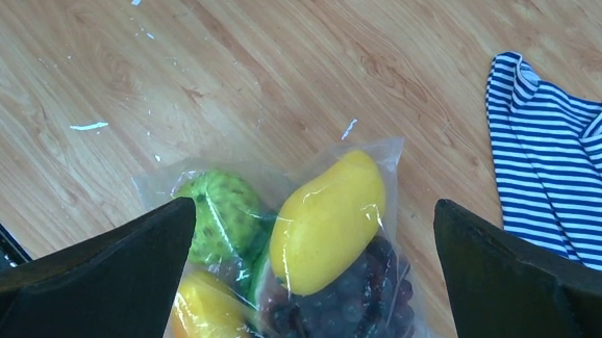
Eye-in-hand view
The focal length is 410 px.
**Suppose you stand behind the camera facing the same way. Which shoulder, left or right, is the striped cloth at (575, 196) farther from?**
left

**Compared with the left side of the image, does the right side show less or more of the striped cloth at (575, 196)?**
more

